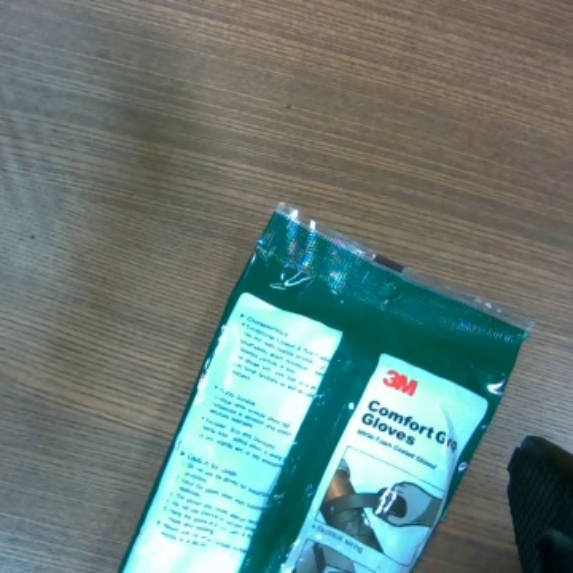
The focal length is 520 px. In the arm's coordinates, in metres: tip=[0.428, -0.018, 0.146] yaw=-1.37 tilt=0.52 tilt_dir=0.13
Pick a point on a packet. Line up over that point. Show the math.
Packet: pixel (358, 366)
Spot straight below the gripper: (227, 380)
Offset right in the image ≈ 0.060 m
Offset up in the image ≈ 0.006 m
Image right, in the arm's axes = (cos(yaw), sin(yaw)) = (cos(-1.37), sin(-1.37)) = (0.199, -0.980)
Image up, in the arm's axes = (-sin(yaw), cos(yaw)) = (0.980, 0.199)
Move = offset right × image right + offset up × image up = 0.060 × (0.199, -0.980) + 0.006 × (0.980, 0.199) = (0.018, -0.058) m
Target = tip + move = (0.428, -0.018) + (0.018, -0.058) = (0.446, -0.076) m
Length of the move = √(0.018² + (-0.058)²) = 0.061 m
Lined up already (within 0.02 m)? 0.061 ≥ 0.02, so no
